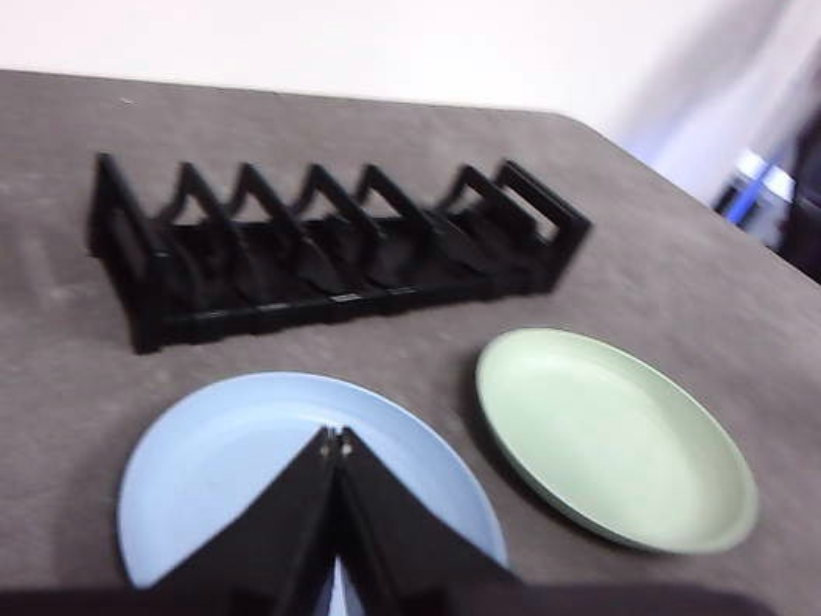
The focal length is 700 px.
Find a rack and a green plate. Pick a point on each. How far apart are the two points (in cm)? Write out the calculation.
Rack: pixel (331, 246), depth ~ 58.4 cm
Green plate: pixel (611, 433), depth ~ 52.1 cm
Offset in the image plane ~ 25.1 cm
Depth offset = 58.4 - 52.1 = 6.3 cm
Total distance = sqrt(offset in the image plane**2 + depth offset**2) = sqrt(25.1**2 + 6.3**2) = 25.9 cm
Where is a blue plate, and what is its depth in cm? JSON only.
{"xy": [232, 450], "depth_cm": 40.4}
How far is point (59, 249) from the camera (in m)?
0.505
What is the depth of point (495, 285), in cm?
61.2
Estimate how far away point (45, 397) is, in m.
0.400
